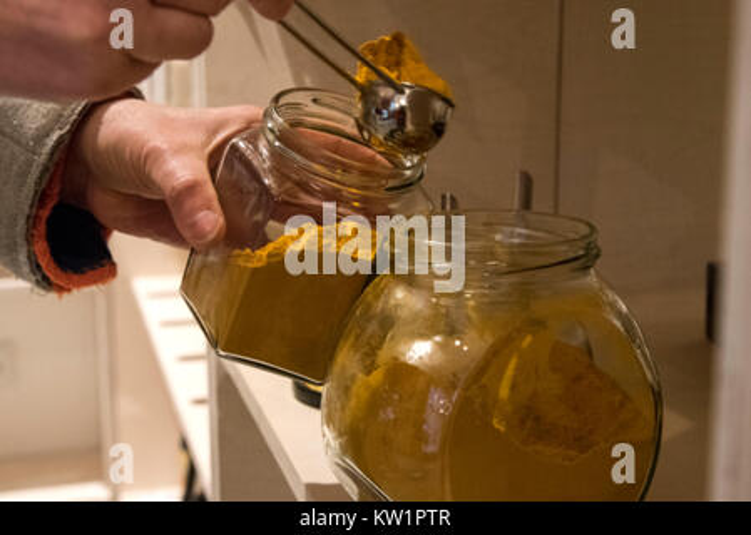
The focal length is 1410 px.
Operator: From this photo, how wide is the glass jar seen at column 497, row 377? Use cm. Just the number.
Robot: 11.3
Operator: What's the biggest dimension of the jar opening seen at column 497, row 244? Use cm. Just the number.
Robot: 7.7
